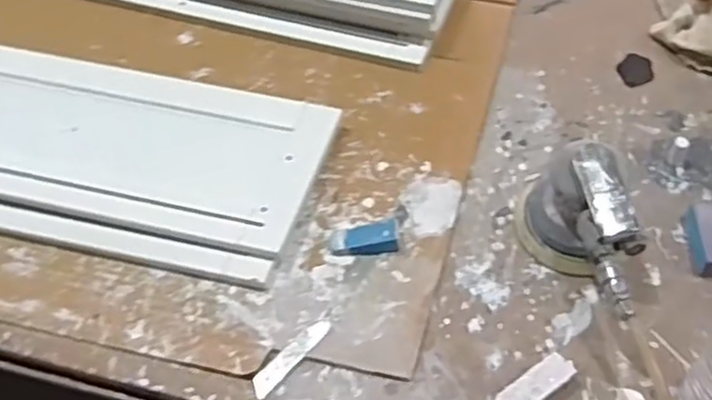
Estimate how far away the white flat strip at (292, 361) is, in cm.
61.5
